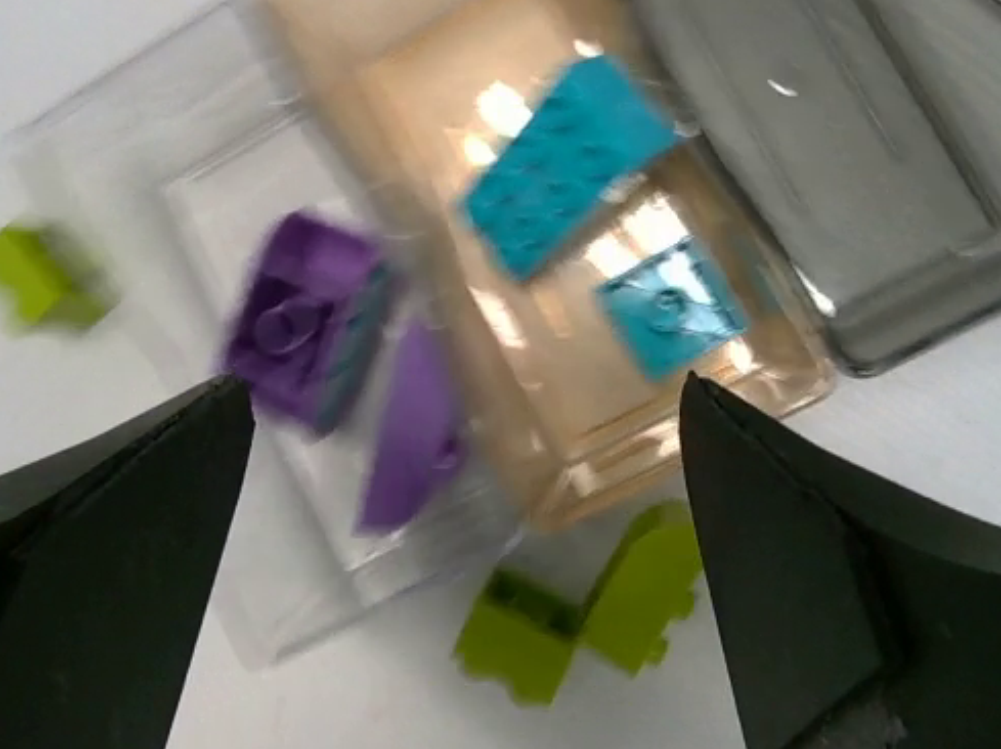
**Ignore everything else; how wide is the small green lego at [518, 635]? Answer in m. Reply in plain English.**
roughly 0.030 m

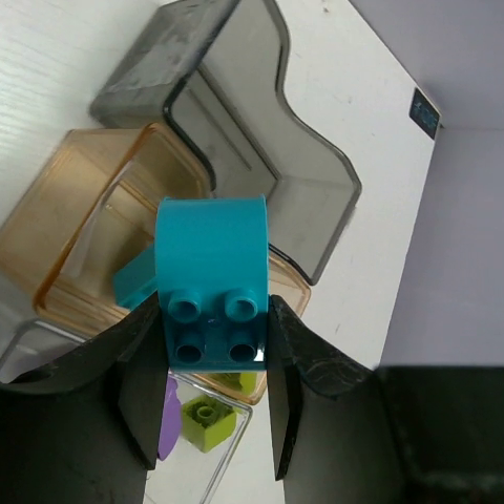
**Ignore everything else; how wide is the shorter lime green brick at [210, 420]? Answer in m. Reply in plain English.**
roughly 0.037 m

